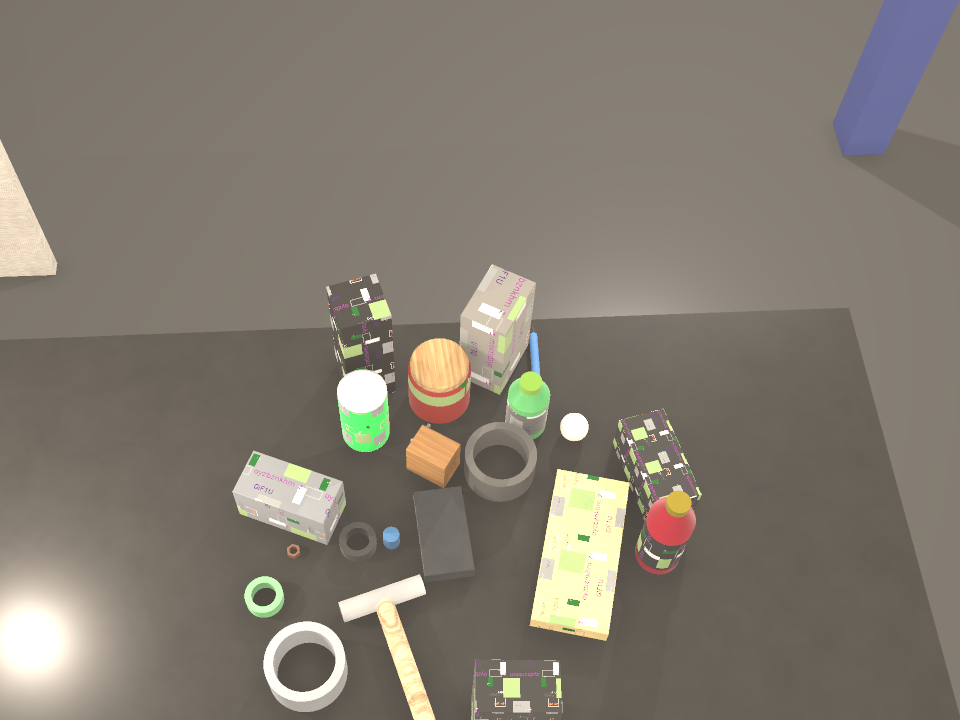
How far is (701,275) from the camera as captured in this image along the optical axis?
296.8 centimetres

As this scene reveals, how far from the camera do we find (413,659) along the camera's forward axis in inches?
58.46

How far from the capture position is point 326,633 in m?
1.468

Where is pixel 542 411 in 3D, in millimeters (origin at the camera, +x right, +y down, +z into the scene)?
(85, 70, 1611)

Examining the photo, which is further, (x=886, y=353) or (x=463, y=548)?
(x=886, y=353)

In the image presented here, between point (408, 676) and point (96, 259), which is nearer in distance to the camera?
point (408, 676)

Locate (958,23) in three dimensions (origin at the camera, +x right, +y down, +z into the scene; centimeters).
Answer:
(139.7, -98.2, 346.7)

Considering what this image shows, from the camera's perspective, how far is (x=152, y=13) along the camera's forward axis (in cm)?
337.5

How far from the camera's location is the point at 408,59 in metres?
3.317

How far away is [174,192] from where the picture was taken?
9.994 ft

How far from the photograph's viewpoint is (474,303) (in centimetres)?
159.1

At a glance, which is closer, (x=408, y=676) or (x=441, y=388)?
(x=408, y=676)

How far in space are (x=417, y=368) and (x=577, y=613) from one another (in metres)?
0.387

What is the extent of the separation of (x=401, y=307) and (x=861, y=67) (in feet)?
4.352

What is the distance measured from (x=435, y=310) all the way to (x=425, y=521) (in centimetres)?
135.4

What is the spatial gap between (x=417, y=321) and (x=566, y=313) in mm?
363

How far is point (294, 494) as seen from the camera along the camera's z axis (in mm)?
1537

